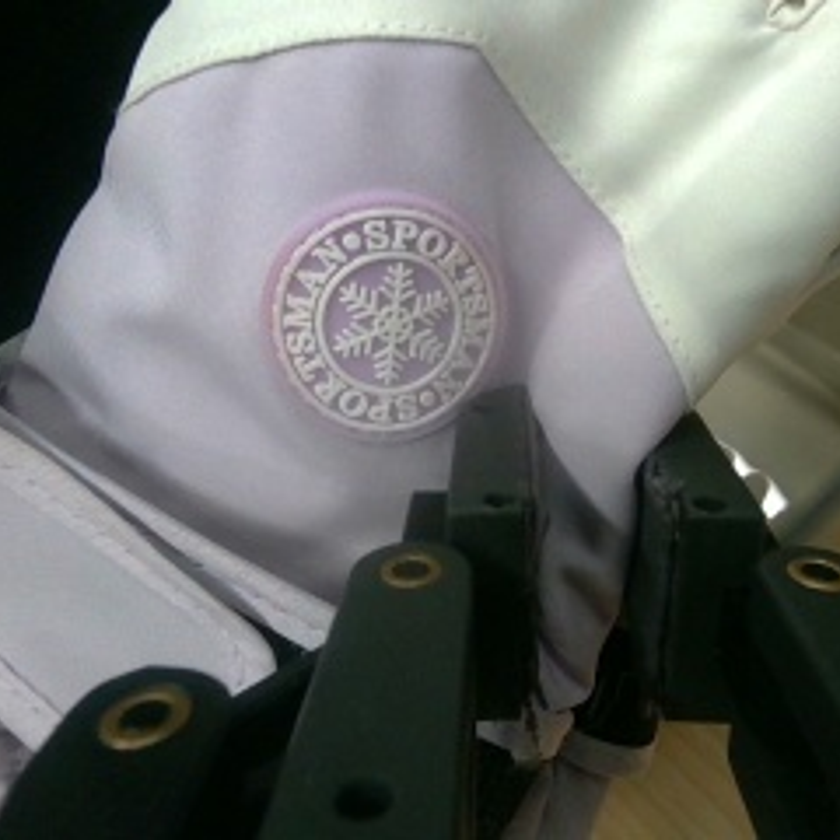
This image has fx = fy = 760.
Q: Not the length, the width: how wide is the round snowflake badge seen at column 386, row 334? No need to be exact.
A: 3 cm
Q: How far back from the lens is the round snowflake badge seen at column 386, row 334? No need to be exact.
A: 9 cm
